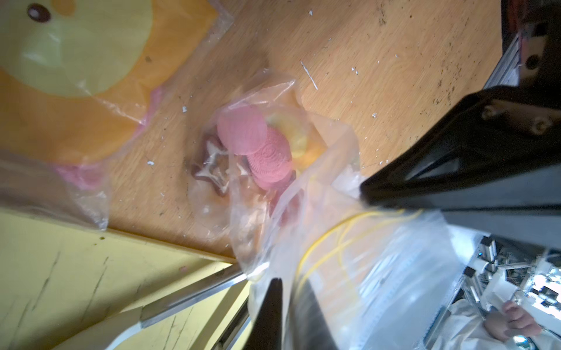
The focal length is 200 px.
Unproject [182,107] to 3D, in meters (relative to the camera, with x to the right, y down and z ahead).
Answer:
(-0.081, -0.050, 0.151)

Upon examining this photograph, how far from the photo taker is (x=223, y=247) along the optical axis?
7.93 inches

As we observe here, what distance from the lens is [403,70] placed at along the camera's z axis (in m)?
0.270

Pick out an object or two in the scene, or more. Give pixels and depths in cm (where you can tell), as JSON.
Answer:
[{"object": "cookies", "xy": [242, 130]}, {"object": "tabletop", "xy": [364, 45], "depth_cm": 22.4}]

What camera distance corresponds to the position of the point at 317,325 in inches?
2.73

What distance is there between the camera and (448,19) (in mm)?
292

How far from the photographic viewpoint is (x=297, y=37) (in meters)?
0.183

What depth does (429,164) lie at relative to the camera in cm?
10.3

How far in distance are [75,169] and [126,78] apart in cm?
5.3

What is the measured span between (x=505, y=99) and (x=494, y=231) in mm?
66

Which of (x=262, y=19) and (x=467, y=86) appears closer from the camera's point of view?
(x=262, y=19)

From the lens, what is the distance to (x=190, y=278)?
0.191 metres

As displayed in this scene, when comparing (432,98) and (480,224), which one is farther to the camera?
(432,98)

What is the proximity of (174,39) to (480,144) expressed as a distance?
7.30 inches

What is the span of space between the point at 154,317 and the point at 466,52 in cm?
55.6

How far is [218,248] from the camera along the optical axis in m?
0.199

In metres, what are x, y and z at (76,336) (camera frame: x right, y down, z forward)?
(-0.164, 0.116, 0.152)

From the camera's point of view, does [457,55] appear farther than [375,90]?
Yes
